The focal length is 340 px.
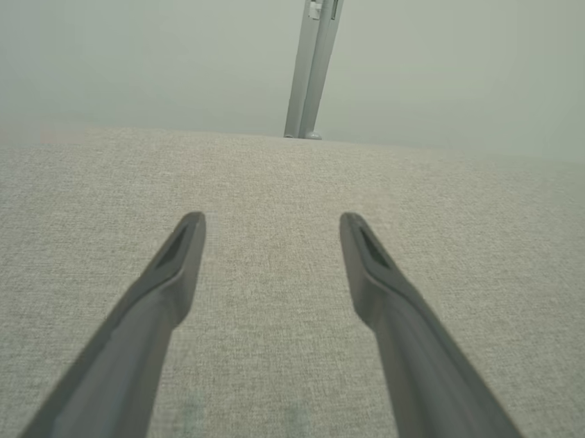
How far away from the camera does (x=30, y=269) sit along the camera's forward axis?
18.8cm

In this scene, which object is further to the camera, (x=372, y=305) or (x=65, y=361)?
(x=65, y=361)

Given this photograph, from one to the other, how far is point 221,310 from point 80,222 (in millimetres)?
123

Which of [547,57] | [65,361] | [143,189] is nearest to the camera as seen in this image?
[65,361]

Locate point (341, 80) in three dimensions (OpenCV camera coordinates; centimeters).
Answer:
(10.0, -28.4, 69.1)

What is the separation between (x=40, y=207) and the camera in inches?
9.02

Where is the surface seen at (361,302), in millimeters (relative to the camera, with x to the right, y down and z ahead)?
(17, 21, 88)

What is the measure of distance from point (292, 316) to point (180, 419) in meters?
0.08

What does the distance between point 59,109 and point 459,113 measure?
33.40 inches

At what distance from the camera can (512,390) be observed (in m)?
0.19

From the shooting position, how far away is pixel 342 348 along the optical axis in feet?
0.62

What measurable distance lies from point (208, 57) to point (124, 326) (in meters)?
0.64

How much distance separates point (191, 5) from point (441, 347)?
65.0cm

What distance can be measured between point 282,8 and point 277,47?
0.213 feet

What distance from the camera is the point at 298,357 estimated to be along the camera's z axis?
7.15 inches

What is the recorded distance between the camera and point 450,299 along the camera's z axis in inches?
9.13

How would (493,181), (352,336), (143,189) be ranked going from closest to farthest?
(352,336) < (143,189) < (493,181)

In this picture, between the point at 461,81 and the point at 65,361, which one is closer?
the point at 65,361

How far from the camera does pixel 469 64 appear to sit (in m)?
0.71

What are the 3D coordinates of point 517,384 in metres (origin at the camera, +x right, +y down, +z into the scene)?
(0.123, 0.091, 0.196)

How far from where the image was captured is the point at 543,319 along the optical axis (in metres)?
0.23

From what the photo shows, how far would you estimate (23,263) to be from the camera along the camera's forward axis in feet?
0.62

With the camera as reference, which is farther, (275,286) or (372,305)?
(275,286)
